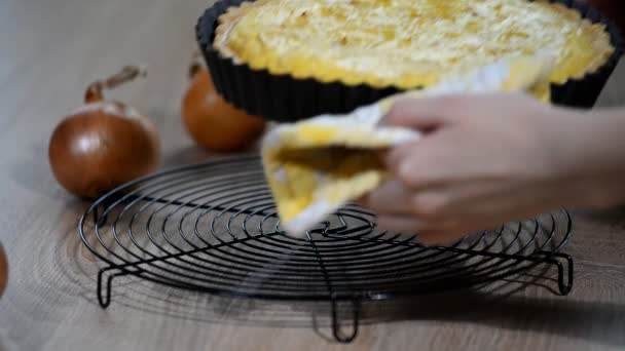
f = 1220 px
What is the depth value of the brown onion at (103,143)? Reply in plain English. Answer: About 83.0 cm.
Camera-to-point (357,85) range? Reply in plain English. Answer: Looks like 66.8 cm.
Estimate how far from the lens the black wire cooling rack at (281,267) is. Reply in plain English. Answer: Depth: 74.1 cm.
The brown onion at (103,143) and the black wire cooling rack at (281,267): distance? Reply in plain English. Answer: Roughly 17.0 cm.
Does point (382,275) sit beyond the 140 cm mark from the camera? Return a boolean. Answer: false
Point (162,184) — depth? Reply in plain English. Answer: Roughly 87.9 cm.
What's the distance from my viewpoint to point (146,132)? Reply in plain English. Answer: Roughly 85.9 cm from the viewpoint.
